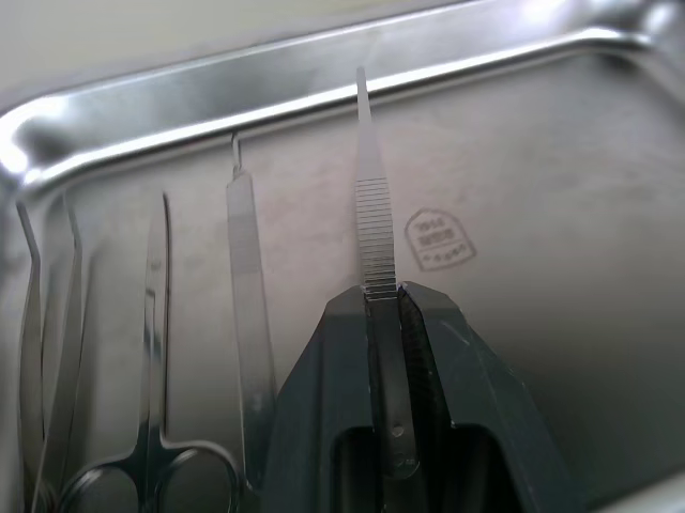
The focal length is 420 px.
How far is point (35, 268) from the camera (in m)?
0.135
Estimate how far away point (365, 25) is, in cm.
15.0
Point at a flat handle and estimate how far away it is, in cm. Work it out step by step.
Location: (248, 278)
Edge pixels: (234, 312), (267, 310)
Span in the image = sqrt((267 - 234)^2 + (312 - 310)^2) = 33 px
Physical span: about 1.0 cm
Distance from the camera = focal length * physical span / span in the image = 420 * 1.0 / 33 = 12.7 cm
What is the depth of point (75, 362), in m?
0.118
